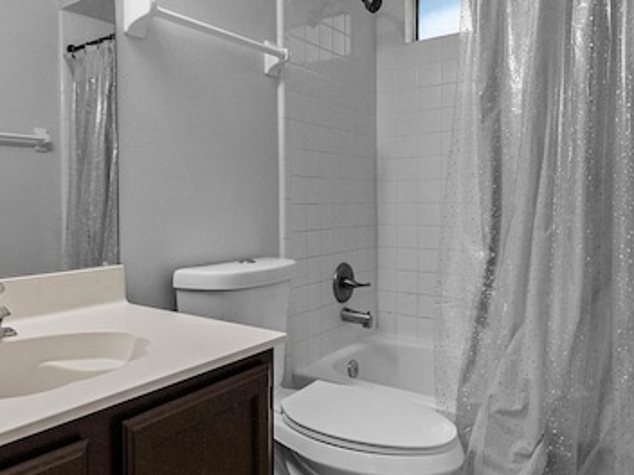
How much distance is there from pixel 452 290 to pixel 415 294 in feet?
2.72

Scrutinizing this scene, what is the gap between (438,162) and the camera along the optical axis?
246 centimetres

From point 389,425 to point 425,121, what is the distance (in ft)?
4.73

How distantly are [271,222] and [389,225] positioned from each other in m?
0.85

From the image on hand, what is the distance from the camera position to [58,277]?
46.7 inches

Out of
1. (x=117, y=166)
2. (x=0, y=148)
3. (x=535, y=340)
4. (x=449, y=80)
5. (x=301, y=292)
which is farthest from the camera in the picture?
(x=449, y=80)

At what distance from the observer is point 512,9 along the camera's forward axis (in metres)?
1.66

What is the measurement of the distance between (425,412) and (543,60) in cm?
104

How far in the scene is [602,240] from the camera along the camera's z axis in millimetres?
1612

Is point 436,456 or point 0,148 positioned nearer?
point 0,148

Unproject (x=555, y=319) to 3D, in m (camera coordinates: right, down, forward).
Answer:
(0.63, 0.22, 1.58)

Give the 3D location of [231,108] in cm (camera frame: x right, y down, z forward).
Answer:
(-28, -41, 170)

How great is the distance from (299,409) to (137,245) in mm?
632

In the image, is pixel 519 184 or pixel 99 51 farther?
pixel 519 184

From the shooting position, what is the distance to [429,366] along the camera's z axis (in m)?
2.39

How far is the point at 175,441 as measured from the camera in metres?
0.83

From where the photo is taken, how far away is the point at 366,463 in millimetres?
1357

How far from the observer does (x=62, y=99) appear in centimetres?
122

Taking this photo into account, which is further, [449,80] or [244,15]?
[449,80]

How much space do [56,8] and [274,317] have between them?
0.99 m

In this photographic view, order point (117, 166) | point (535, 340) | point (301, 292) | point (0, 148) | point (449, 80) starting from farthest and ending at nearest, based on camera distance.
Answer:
point (449, 80)
point (301, 292)
point (535, 340)
point (117, 166)
point (0, 148)

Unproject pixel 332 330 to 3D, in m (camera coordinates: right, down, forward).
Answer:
(0.05, 0.37, 2.25)

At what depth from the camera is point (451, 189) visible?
5.69 ft
